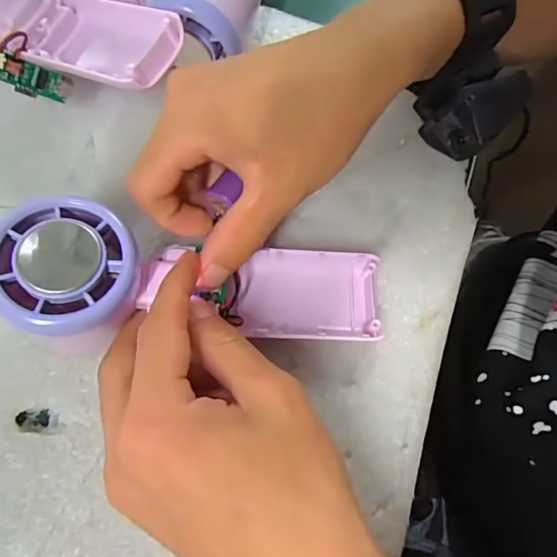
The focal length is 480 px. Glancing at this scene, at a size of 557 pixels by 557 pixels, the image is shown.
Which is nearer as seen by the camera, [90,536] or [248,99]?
[248,99]

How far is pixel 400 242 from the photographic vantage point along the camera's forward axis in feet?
0.808

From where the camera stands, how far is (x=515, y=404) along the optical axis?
24.7 centimetres

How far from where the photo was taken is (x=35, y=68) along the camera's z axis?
24.2 cm

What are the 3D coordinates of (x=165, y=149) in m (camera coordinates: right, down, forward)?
(-0.043, -0.049, 0.183)

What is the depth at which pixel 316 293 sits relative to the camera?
236mm

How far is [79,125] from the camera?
0.887 feet

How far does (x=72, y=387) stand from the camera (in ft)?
0.735

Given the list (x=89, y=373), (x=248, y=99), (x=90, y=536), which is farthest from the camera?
(x=89, y=373)

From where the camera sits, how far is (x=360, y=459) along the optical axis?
214 mm

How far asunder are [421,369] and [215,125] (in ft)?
0.472

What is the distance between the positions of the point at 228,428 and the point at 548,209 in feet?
2.810

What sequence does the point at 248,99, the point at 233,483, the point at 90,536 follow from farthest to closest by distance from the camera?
the point at 90,536 → the point at 248,99 → the point at 233,483

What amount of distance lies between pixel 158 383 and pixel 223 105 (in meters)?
0.104

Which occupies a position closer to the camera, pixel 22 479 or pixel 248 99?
pixel 248 99

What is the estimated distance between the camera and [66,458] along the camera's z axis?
0.213 meters

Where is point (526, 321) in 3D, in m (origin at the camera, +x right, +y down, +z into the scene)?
(0.154, 0.026, 0.296)

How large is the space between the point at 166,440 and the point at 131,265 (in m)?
0.076

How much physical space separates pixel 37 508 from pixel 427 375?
0.178 m

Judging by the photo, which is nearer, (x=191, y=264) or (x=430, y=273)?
(x=191, y=264)

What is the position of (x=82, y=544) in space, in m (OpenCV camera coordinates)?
(-0.079, 0.108, 0.201)

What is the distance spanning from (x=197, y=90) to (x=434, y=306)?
14.8cm

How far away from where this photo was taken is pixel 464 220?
0.822 feet
